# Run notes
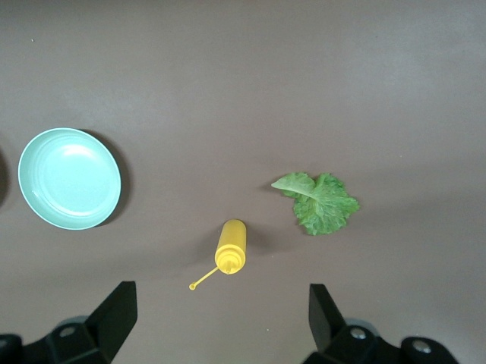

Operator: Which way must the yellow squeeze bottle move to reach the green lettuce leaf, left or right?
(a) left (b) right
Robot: (b)
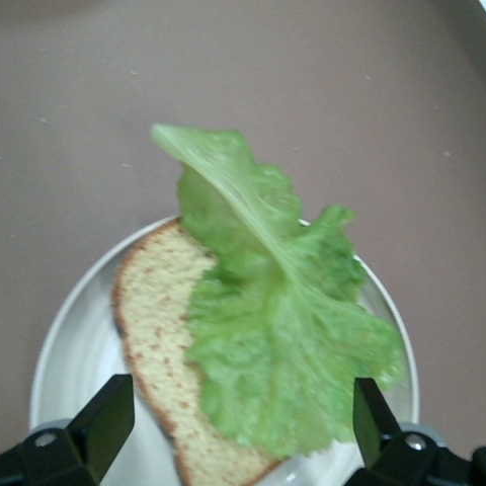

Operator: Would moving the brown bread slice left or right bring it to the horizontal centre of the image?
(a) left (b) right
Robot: (b)
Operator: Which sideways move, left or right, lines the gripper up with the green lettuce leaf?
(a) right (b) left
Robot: (a)
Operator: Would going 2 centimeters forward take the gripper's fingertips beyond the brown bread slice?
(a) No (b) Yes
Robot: (a)
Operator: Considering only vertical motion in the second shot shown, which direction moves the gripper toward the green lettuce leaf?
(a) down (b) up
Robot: (b)
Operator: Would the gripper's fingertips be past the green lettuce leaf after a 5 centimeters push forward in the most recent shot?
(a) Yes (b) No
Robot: (a)
